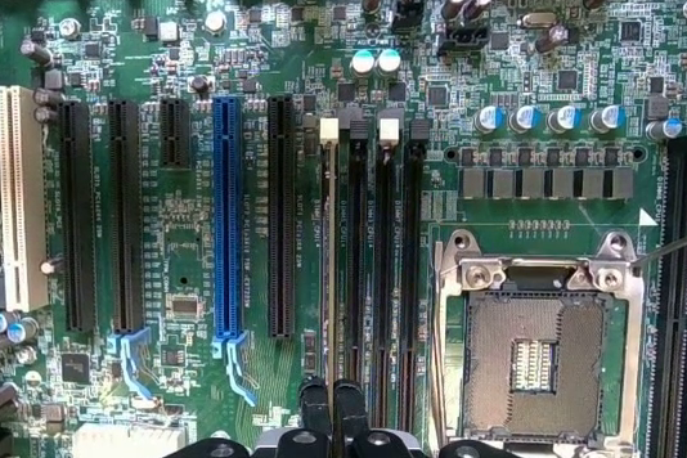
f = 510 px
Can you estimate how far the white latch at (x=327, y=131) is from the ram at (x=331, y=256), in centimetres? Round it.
5 cm

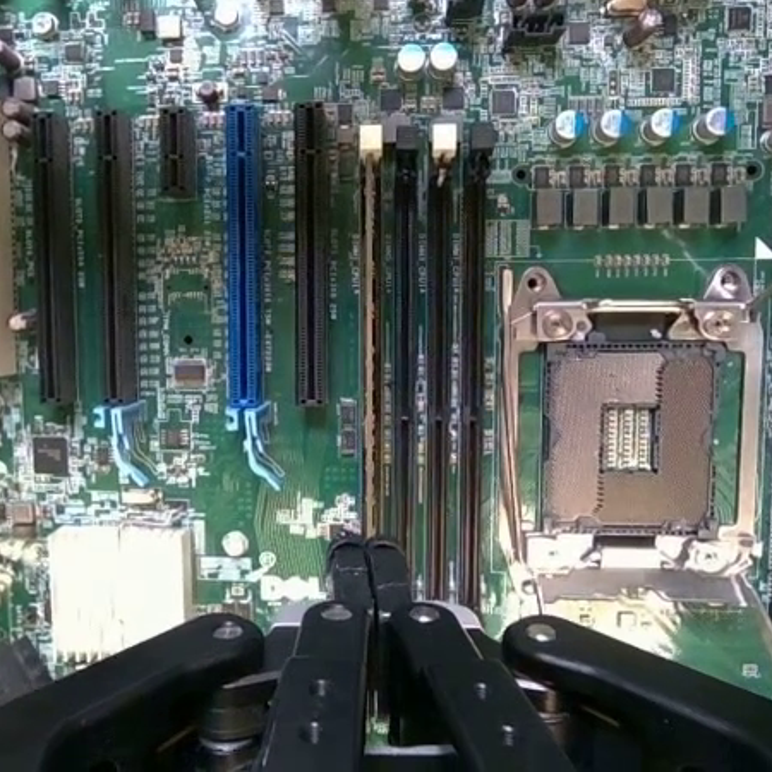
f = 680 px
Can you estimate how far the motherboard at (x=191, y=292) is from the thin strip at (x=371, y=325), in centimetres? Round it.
6 cm

